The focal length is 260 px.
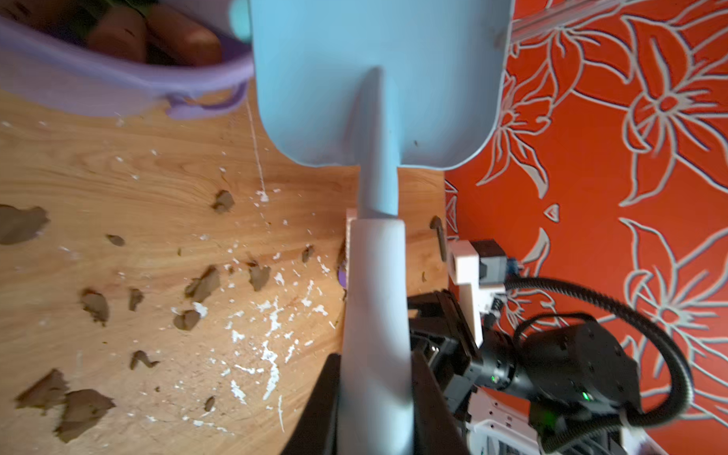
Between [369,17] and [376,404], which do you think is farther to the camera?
[369,17]

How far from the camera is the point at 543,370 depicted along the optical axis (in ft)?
0.814

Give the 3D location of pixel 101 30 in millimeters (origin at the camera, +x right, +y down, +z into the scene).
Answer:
(-136, -96, 138)

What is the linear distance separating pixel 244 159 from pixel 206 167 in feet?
0.148

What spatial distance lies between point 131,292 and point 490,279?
1.103ft

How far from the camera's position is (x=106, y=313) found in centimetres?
24.5

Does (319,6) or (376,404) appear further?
(319,6)

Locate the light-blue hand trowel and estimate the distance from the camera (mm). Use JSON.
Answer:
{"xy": [377, 70], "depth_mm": 100}

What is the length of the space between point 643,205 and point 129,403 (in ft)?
2.877

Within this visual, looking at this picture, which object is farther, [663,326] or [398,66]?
[663,326]

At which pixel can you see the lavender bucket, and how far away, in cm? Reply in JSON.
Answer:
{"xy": [70, 82], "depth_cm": 12.3}

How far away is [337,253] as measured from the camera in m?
0.452

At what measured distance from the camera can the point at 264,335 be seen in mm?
357

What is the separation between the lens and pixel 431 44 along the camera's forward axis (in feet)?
0.319

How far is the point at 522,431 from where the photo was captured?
44.5 cm

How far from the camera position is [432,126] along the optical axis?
106 mm

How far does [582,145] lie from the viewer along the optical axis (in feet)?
1.959

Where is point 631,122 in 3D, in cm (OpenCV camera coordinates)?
(56.8, -20.8, 53.7)

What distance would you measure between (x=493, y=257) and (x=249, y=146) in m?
0.306
